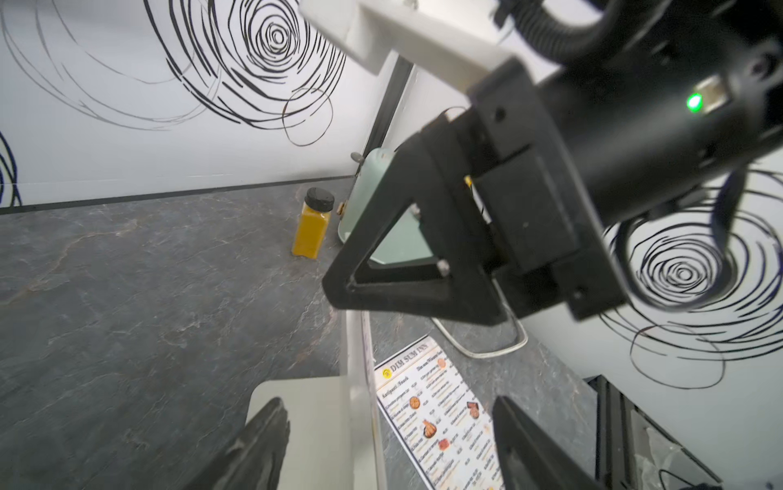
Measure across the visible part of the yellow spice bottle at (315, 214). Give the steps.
True span ≈ 10.9 cm
Opposite edges: (305, 256), (322, 189)
Span in pixels = sqrt((322 - 305)^2 + (256 - 189)^2) = 69 px
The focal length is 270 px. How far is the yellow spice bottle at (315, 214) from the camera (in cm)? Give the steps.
Distance from the camera = focal length * true span / span in pixels = 270 * 10.9 / 69 = 42.7 cm
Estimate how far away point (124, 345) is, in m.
0.272
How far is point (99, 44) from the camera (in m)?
0.321
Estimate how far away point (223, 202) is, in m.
0.471
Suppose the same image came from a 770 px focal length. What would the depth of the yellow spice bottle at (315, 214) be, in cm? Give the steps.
Distance from the camera = focal length * true span / span in pixels = 770 * 10.9 / 69 = 121.6 cm
